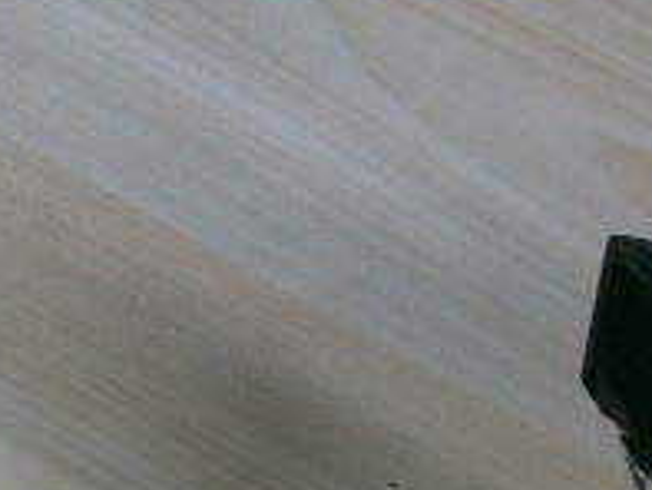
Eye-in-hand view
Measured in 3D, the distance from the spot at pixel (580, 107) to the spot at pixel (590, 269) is 38 mm.
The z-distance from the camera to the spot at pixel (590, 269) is 173 mm.
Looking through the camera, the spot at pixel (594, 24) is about 185 mm away.
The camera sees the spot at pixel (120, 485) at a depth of 139 mm.
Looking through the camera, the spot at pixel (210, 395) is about 146 mm away.
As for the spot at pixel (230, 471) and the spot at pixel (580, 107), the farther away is the spot at pixel (580, 107).
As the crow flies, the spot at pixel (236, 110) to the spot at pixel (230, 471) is 76 mm.
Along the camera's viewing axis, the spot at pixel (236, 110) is 158 mm out.
